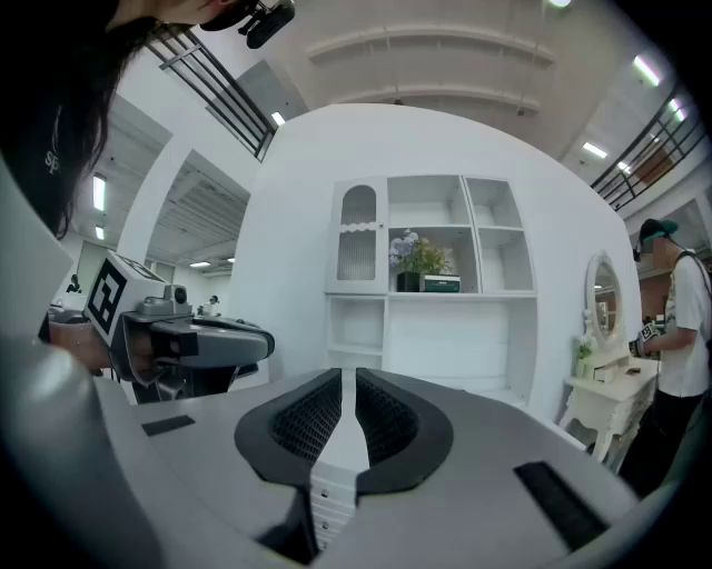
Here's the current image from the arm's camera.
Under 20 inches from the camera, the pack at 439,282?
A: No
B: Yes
A
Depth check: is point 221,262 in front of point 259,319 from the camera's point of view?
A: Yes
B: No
B
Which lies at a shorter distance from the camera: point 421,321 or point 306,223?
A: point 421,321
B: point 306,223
A
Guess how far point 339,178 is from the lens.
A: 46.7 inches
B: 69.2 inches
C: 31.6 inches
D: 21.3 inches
A
